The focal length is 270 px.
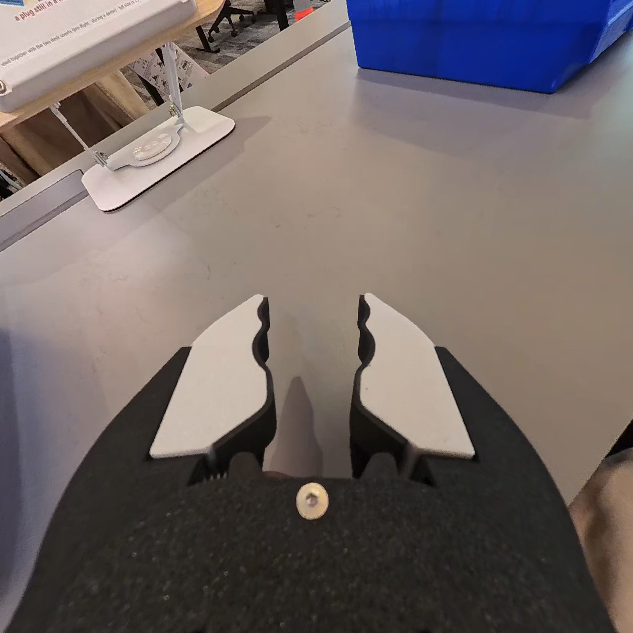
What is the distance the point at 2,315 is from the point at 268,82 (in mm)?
499

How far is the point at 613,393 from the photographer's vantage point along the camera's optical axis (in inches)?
5.26

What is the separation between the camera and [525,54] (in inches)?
9.84

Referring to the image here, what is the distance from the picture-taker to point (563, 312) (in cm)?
15.8

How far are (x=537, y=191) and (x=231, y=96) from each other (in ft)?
1.603

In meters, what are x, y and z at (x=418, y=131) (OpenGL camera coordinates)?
(0.109, 0.197, -0.282)

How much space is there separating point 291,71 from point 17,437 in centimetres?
59.5

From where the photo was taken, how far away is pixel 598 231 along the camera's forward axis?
0.585 feet

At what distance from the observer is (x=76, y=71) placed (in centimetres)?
24.8

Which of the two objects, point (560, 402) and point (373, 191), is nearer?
point (560, 402)

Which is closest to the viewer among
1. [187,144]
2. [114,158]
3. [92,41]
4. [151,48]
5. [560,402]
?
[560,402]

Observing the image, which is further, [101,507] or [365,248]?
[365,248]

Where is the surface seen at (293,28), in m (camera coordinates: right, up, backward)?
(-0.049, 0.611, -0.563)

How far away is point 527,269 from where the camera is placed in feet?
0.580

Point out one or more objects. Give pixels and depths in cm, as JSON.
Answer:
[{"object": "bare bench", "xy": [376, 212], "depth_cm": 23.6}]

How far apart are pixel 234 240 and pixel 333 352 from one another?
15.9cm

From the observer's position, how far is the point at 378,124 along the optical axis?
30.5cm

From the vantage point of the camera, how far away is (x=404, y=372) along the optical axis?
0.268ft
